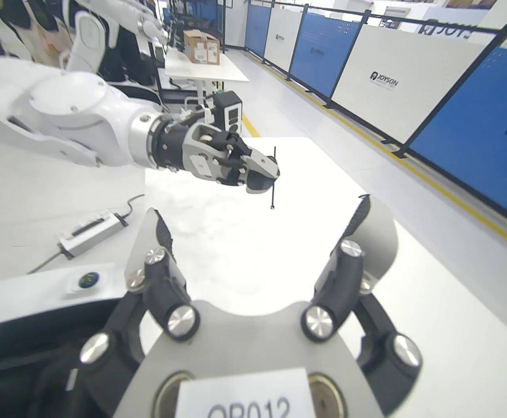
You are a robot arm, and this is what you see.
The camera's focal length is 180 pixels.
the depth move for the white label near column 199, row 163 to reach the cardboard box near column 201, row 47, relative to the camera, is farther
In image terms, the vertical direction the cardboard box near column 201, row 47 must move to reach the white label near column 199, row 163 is down.
